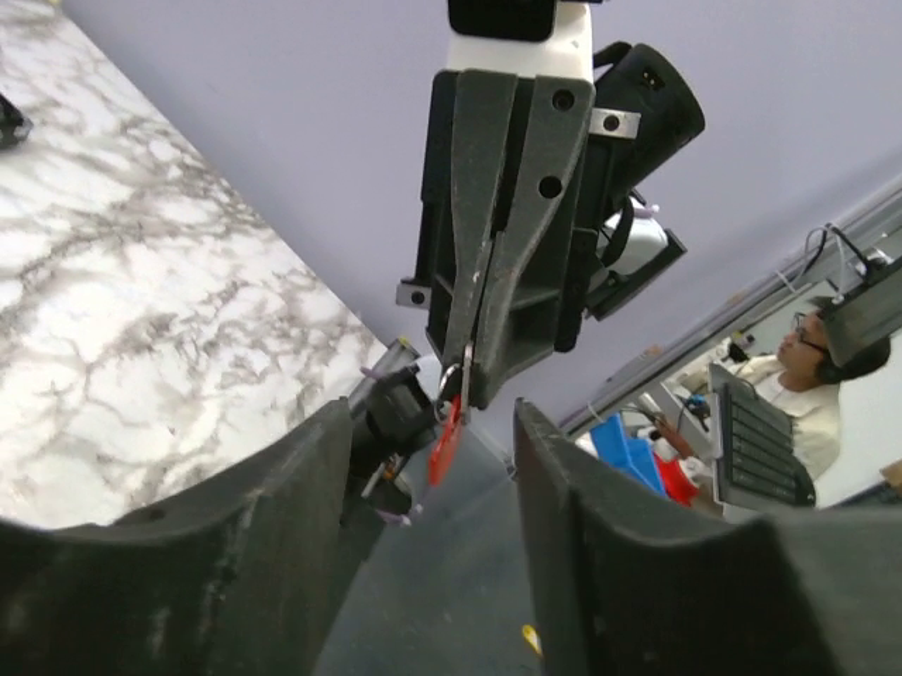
Please report the distance between the fingertips and the red tag at pixel column 453, row 426. In mm, please. 7 millimeters
